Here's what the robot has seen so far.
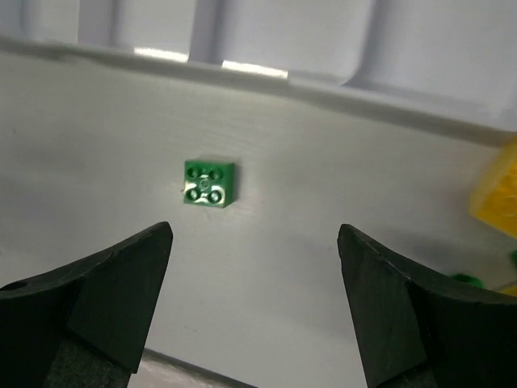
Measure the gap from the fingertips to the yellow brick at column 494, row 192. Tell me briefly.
Approximately 14.9 cm.
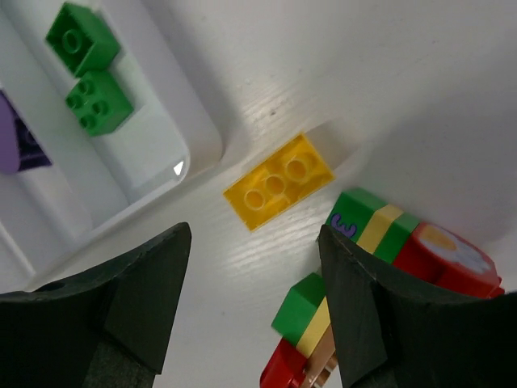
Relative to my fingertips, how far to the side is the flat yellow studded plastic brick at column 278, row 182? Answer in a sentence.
It's 1.3 cm to the right.
